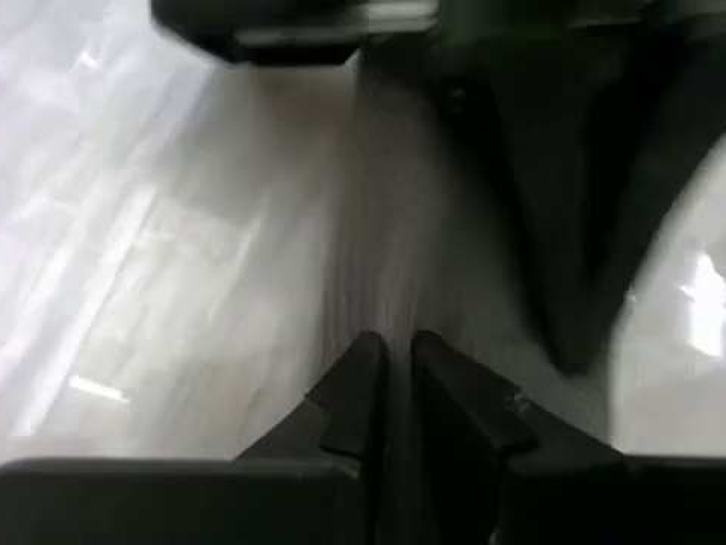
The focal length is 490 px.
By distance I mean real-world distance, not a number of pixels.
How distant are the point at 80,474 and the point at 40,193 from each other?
11.4cm

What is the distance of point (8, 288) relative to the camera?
11.5 cm

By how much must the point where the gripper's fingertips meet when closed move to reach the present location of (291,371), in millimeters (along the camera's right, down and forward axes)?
(-25, 5, 14)

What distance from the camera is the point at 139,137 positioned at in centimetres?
13.4

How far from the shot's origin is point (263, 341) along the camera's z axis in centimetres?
12.5

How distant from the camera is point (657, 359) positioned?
156 mm

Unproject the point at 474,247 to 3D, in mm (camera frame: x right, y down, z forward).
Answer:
(31, -7, 137)

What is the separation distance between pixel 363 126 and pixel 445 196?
34mm

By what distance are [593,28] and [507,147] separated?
0.080 feet

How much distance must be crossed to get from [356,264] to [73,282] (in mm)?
72

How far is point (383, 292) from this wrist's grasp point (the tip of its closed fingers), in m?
0.03

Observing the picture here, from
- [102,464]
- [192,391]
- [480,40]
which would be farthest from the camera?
[192,391]

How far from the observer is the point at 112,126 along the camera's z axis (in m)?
0.13

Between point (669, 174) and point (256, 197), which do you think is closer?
point (669, 174)

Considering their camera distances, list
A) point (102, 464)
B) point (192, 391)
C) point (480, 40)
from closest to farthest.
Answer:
point (102, 464) < point (480, 40) < point (192, 391)

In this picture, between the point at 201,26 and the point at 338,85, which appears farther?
the point at 338,85

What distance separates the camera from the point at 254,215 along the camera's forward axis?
136 millimetres

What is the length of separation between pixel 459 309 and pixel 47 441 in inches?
4.09

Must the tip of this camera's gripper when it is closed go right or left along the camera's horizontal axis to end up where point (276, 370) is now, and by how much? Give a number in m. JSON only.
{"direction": "left", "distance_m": 0.029}

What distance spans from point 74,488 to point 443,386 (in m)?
0.06

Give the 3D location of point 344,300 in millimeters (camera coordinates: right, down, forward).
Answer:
(-5, 7, 130)

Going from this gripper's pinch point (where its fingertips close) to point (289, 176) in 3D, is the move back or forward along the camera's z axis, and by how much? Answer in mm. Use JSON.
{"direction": "forward", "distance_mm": 32}

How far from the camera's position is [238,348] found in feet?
0.41

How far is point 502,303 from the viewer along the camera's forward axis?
133 mm

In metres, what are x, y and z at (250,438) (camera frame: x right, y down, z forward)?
(-0.027, 0.040, 0.117)

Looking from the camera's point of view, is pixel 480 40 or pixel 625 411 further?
pixel 625 411

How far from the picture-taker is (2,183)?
0.393 feet
